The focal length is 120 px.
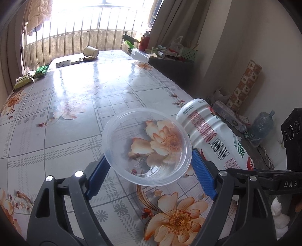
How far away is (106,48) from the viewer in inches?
65.73

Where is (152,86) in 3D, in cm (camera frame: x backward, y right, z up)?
(-30.6, 0.1, 9.4)

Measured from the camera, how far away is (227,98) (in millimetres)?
1271

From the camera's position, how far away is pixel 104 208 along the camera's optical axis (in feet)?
0.30

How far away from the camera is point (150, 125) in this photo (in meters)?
0.14

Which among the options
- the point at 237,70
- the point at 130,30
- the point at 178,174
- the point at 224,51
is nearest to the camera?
the point at 178,174

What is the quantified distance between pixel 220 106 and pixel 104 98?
4.362 feet

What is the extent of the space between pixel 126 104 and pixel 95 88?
0.316 feet

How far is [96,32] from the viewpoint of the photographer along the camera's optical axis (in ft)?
4.45

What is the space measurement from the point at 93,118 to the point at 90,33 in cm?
206.1

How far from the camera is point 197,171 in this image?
0.302ft

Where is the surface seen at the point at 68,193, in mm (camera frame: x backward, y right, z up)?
(-54, -59, -52)

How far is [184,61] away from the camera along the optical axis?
1011 millimetres

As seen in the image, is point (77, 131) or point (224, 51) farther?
point (224, 51)

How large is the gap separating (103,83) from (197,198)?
0.31m

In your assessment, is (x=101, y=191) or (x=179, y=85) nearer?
(x=101, y=191)

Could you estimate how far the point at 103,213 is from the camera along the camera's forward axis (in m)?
0.09
